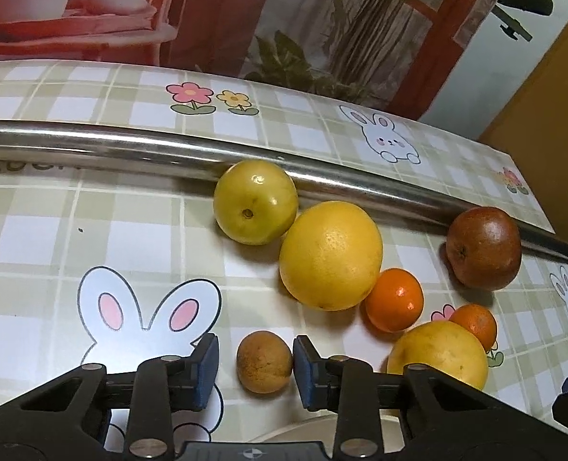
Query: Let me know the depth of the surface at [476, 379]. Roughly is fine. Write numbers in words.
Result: one hundred fifty-four millimetres
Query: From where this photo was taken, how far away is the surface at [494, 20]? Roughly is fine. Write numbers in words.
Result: six hundred seventy-seven millimetres
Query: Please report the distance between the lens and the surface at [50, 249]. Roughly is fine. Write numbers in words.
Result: one hundred sixty-one millimetres
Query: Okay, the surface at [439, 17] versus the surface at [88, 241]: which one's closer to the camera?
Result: the surface at [88, 241]
